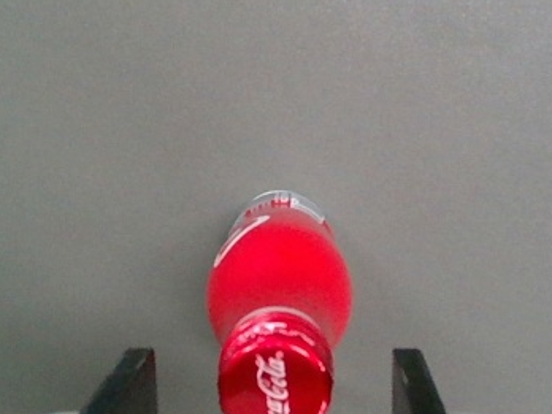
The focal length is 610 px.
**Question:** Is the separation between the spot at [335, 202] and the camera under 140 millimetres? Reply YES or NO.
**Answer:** NO.

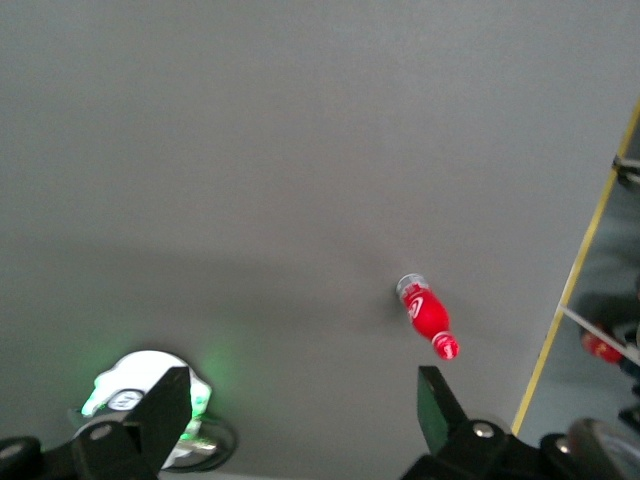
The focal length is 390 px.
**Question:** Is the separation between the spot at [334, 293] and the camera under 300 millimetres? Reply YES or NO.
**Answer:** NO.

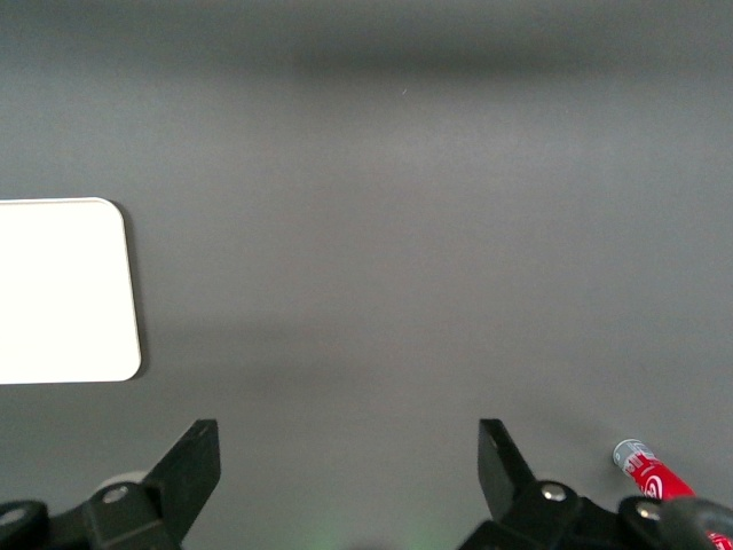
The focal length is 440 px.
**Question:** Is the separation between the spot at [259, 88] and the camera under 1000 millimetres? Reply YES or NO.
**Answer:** YES.

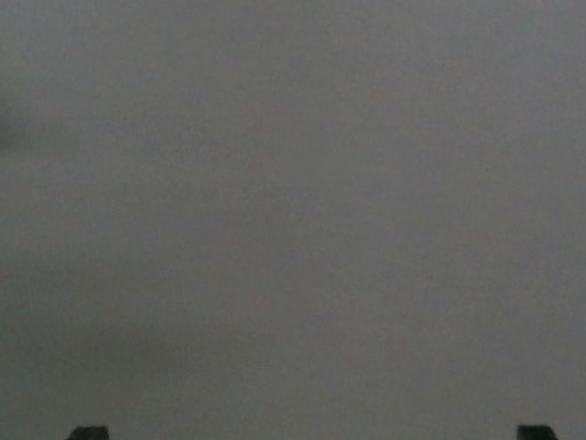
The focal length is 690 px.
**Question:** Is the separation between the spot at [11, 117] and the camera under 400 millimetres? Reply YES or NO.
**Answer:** NO.

